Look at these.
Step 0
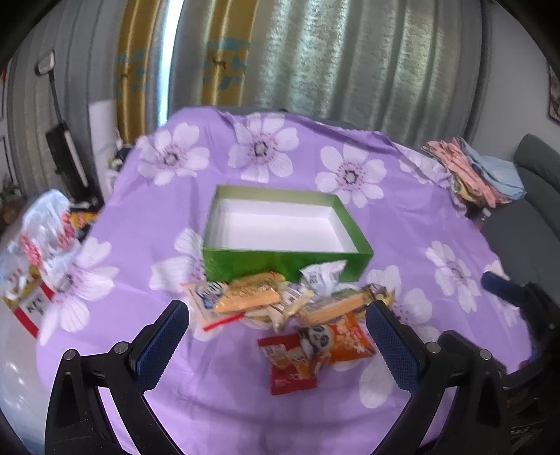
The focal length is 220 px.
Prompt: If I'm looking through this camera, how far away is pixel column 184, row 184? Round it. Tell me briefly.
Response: The camera is 21 inches from pixel column 184, row 184.

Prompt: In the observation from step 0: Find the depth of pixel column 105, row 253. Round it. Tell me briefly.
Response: I'd estimate 12 inches.

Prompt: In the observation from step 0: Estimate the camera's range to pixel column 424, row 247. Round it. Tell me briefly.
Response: 19 inches, roughly.

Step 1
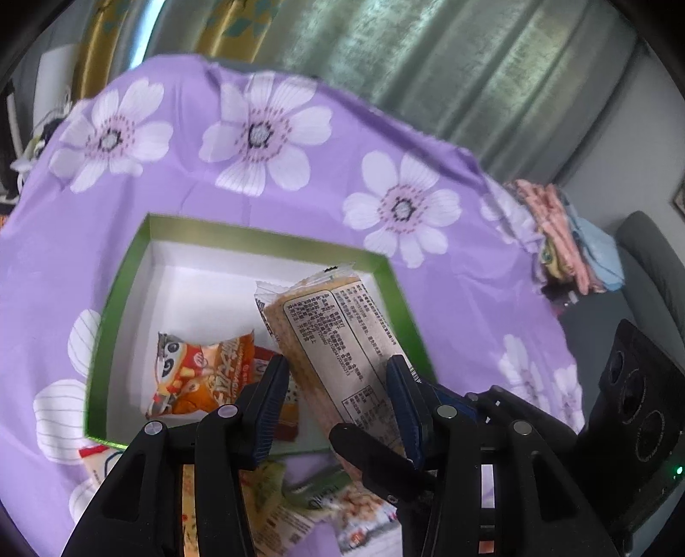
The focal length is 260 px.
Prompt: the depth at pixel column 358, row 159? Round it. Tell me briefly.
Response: Around 17 inches.

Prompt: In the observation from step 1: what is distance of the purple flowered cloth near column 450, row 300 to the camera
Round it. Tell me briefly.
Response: 17 inches or so.

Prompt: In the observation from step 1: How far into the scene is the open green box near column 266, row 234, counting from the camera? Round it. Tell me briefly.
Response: Estimated at 10 inches.

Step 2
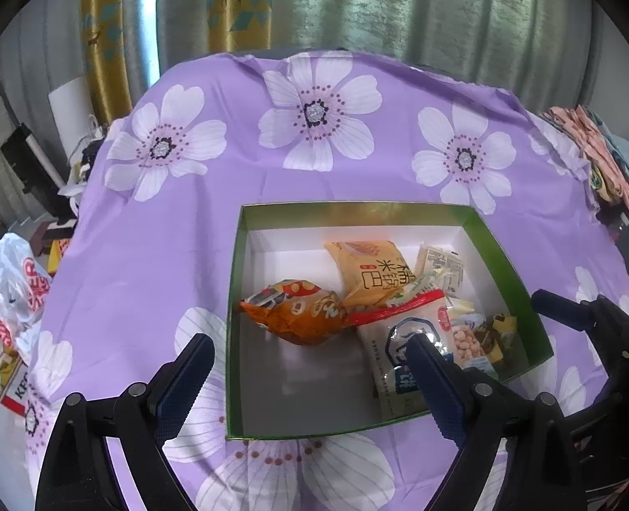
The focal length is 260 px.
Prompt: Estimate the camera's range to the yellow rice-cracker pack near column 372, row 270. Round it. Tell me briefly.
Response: The yellow rice-cracker pack near column 372, row 270 sits about 9 inches away.

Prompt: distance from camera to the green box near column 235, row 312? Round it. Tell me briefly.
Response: Depth: 7 inches.

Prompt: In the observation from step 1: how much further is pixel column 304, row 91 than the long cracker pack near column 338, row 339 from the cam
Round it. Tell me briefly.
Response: That's about 9 inches.

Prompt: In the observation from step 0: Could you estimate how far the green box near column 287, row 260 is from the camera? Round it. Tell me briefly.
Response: The depth is 12 inches.

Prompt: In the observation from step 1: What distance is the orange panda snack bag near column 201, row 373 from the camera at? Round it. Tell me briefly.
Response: Approximately 6 inches.

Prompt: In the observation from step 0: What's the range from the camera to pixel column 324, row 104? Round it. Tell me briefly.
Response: About 35 inches.

